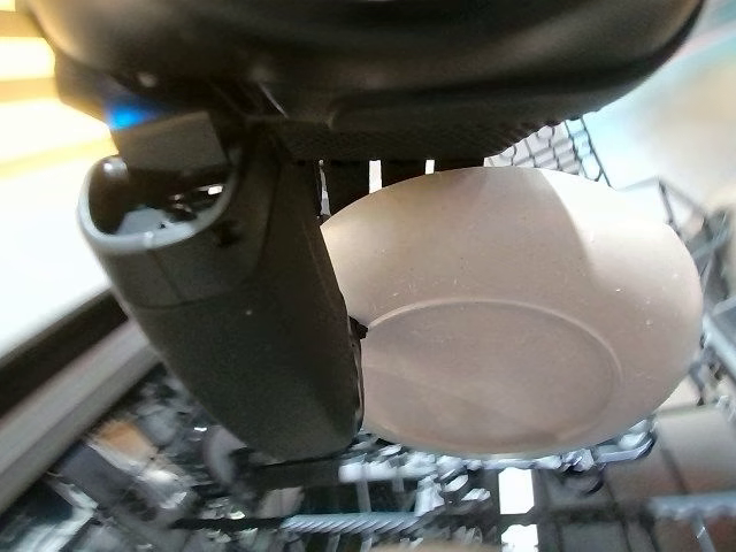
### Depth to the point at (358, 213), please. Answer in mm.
104 mm.

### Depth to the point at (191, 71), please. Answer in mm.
44 mm.

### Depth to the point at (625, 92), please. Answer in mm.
52 mm.

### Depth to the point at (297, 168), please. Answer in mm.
60 mm.

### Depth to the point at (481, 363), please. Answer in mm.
120 mm.

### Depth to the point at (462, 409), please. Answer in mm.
133 mm.

